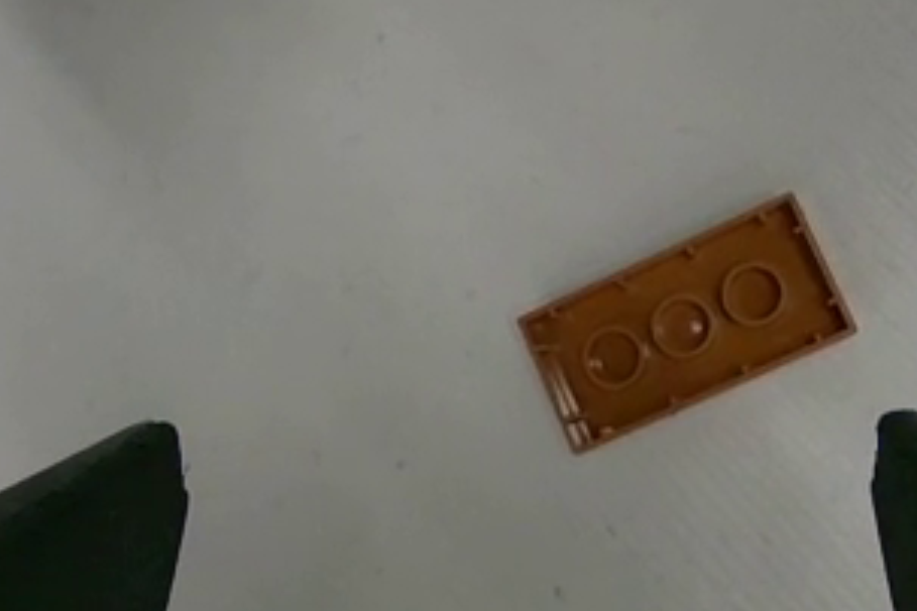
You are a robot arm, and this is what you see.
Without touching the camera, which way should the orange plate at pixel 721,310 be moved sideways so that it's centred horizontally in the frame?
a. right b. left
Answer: b.
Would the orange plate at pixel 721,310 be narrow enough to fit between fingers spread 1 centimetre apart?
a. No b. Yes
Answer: a.
